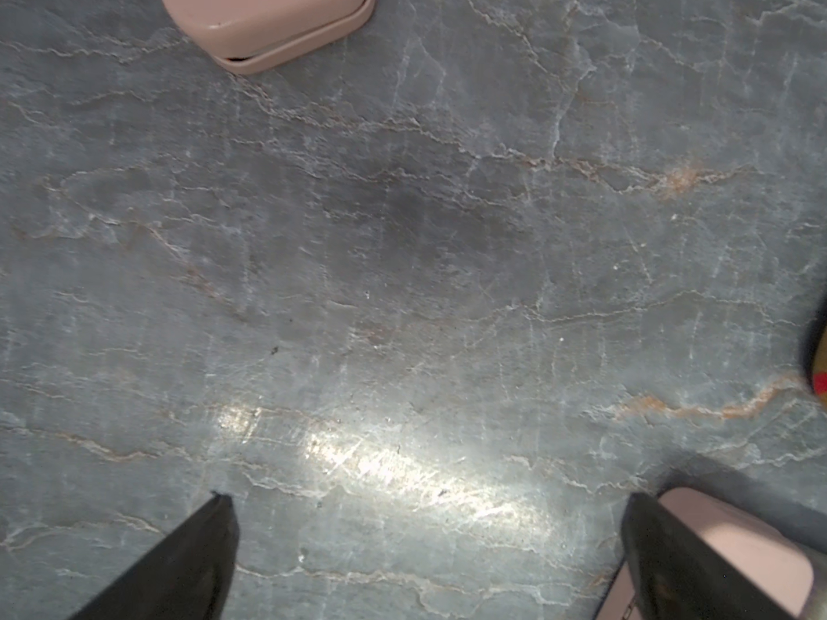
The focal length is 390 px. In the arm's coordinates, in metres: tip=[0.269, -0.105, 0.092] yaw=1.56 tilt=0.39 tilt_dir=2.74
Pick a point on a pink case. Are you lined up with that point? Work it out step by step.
Pink case: at (259, 6)
Going straight down, the gripper lands at: (392, 397)
Offset right in the picture ≈ -0.043 m
Offset up in the picture ≈ 0.133 m
Picture right, in the arm's axes = (cos(yaw), sin(yaw)) = (cos(1.56), sin(1.56)) = (0.011, 1.000)
Picture up, in the arm's axes = (-sin(yaw), cos(yaw)) = (-1.000, 0.011)
Move = offset right × picture right + offset up × picture up = -0.043 × (0.011, 1.000) + 0.133 × (-1.000, 0.011) = (-0.133, -0.042) m
New position = tip + move = (0.269, -0.105) + (-0.133, -0.042) = (0.136, -0.147) m
Distance to move = √((-0.133)² + (-0.042)²) = 0.139 m
Lined up (within 0.02 m)? 0.139 ≥ 0.02, so no
